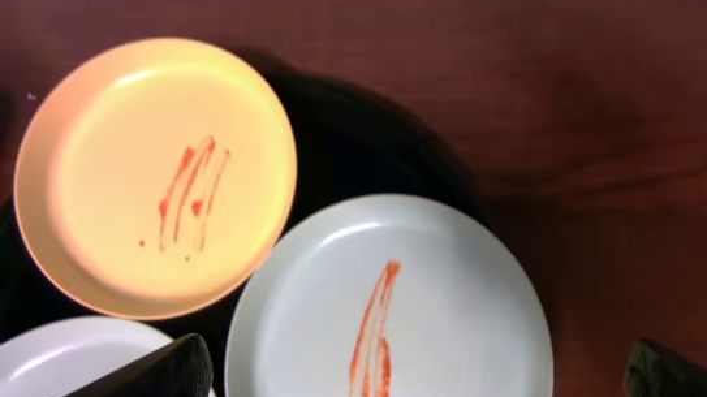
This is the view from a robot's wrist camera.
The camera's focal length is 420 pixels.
Along where the gripper points, the separation between its tips and the yellow plate at (158, 169) is 0.205 m.
Relative to my fingers, the yellow plate at (158, 169) is on my left.
